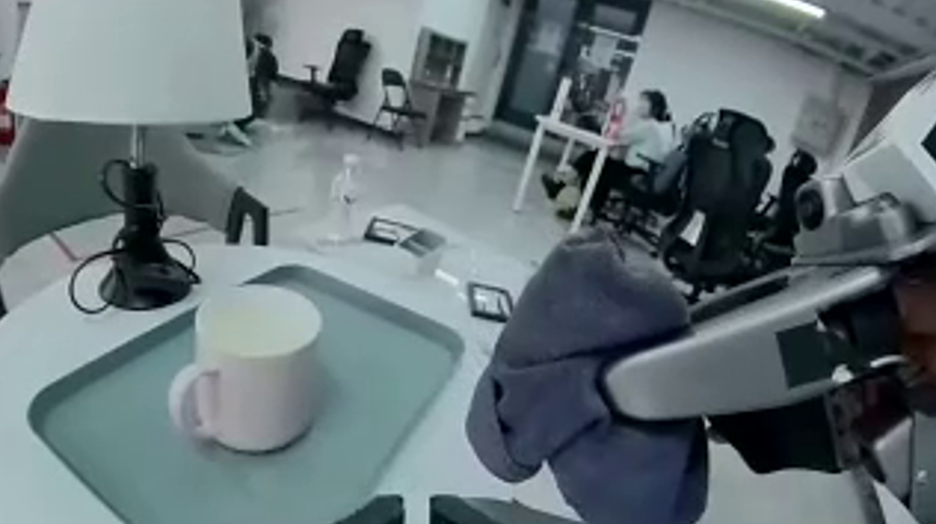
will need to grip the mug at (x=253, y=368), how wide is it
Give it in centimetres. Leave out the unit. 8.2
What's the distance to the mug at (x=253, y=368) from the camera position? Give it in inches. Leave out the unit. 10.2
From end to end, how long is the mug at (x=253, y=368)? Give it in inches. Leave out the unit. 4.6
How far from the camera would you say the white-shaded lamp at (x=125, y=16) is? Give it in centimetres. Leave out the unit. 25.3
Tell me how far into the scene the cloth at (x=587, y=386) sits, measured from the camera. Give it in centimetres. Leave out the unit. 15.2
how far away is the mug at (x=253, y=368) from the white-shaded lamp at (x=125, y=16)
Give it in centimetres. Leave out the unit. 25.8
